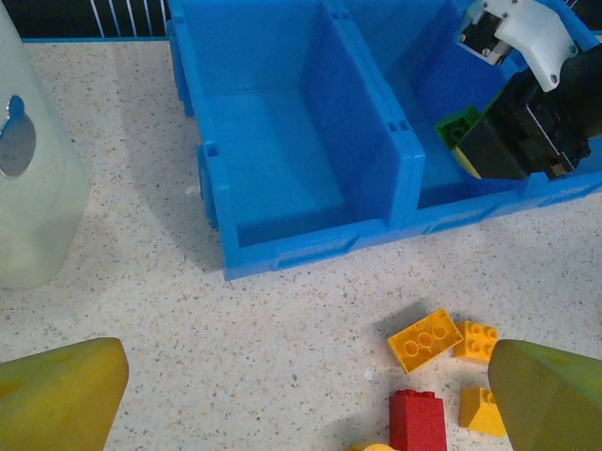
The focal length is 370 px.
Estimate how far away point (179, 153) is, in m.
0.372
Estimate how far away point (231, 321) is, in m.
0.309
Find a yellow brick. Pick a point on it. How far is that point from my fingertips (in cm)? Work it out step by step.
Where the fingertips would meet: pixel (305, 359), depth ≈ 9.3 cm
Yellow brick: pixel (425, 339), depth ≈ 31.6 cm
Ahead = object depth - fingertip depth = 31.6 - 9.3 = 22.3 cm
Right of the fingertips ≈ 10.7 cm
Down from the fingertips ≈ 6.5 cm
Distance = √(ahead² + right² + down²) = √(22.3² + 10.7² + 6.5²) = 25.6 cm
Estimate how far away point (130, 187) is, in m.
0.346
